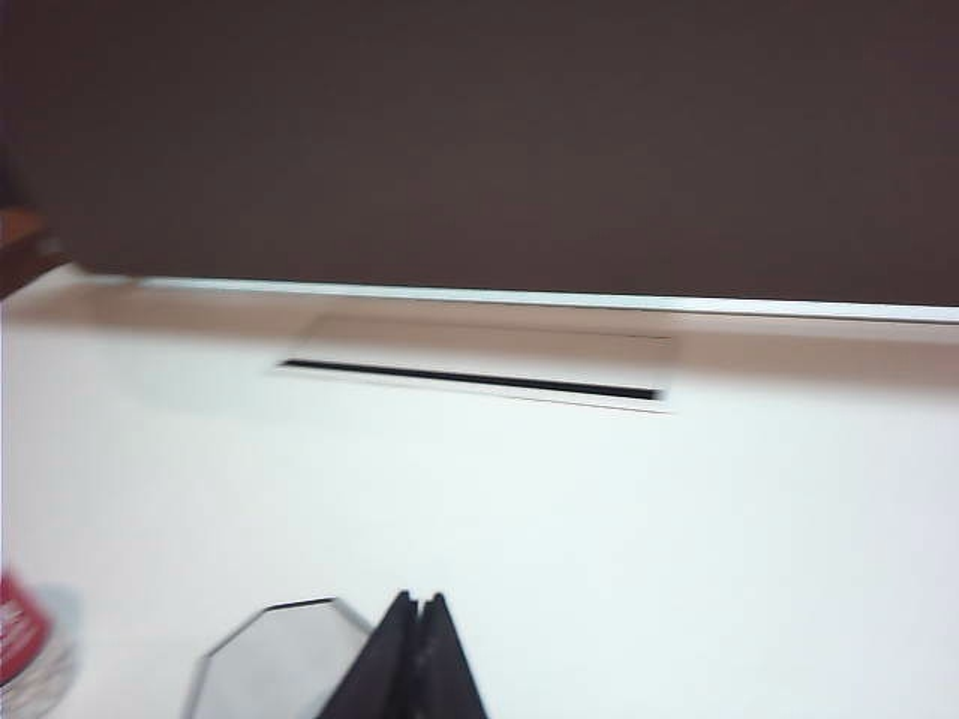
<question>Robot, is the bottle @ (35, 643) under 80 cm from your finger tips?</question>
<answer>Yes</answer>
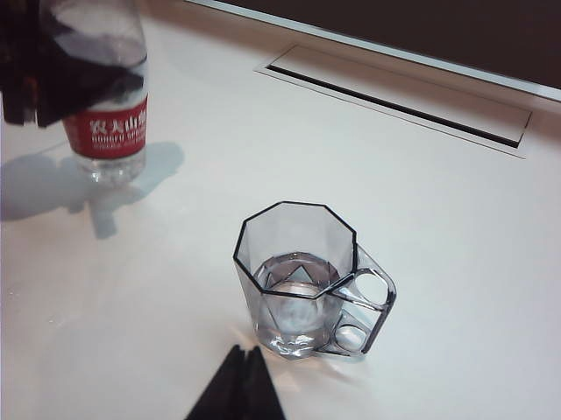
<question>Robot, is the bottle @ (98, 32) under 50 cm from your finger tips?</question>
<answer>Yes</answer>
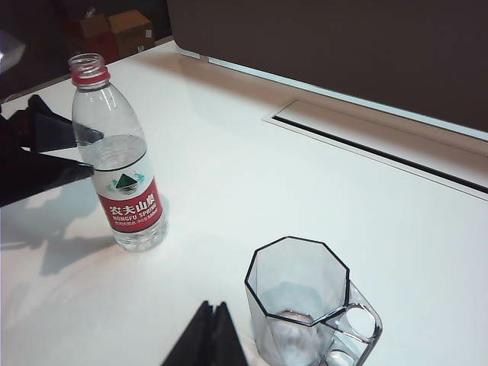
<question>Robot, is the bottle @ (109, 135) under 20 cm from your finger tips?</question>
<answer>No</answer>
